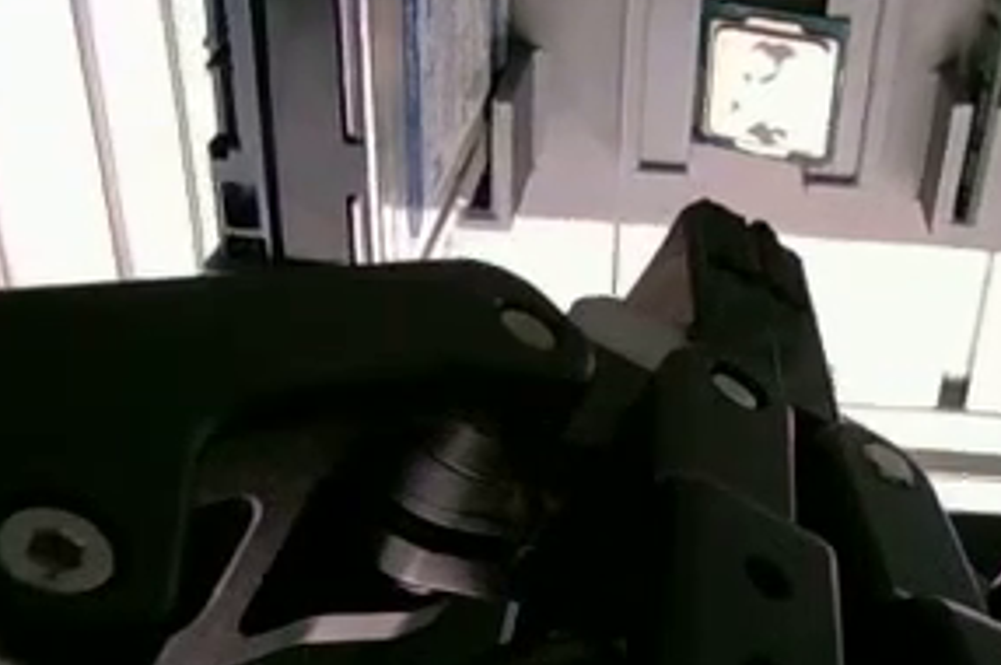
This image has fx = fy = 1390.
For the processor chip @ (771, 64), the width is 3.3 centimeters.
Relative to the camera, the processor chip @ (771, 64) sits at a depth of 33.9 centimeters.
